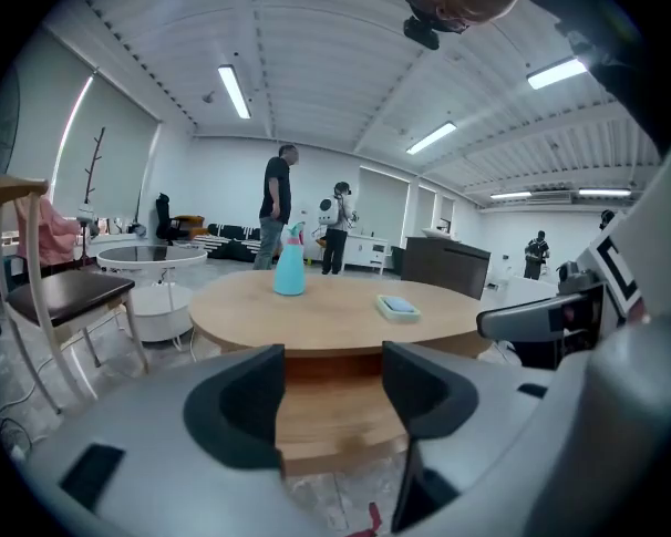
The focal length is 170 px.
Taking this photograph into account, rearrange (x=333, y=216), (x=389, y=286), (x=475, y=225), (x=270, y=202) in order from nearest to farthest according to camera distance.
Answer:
1. (x=389, y=286)
2. (x=270, y=202)
3. (x=333, y=216)
4. (x=475, y=225)

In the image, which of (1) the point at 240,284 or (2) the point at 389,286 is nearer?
(1) the point at 240,284

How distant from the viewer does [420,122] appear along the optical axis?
2.00 metres

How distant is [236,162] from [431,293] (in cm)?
405.0

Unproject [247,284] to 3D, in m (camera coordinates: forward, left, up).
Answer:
(0.431, 0.245, -0.044)

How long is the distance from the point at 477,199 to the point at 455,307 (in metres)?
5.81

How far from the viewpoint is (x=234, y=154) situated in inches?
108.79

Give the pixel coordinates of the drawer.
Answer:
[341, 426]

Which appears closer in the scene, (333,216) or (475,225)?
(333,216)

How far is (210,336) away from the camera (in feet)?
0.65

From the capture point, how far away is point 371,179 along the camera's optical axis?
3.63m

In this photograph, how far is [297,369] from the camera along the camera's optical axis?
11.13 inches

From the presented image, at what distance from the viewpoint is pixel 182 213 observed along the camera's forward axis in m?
2.68

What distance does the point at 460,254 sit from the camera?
1.17m

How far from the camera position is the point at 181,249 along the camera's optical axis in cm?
85.1

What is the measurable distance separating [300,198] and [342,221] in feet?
4.89

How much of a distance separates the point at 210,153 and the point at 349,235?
11.477 feet

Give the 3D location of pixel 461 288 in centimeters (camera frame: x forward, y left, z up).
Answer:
(123.9, -108.4, -17.7)
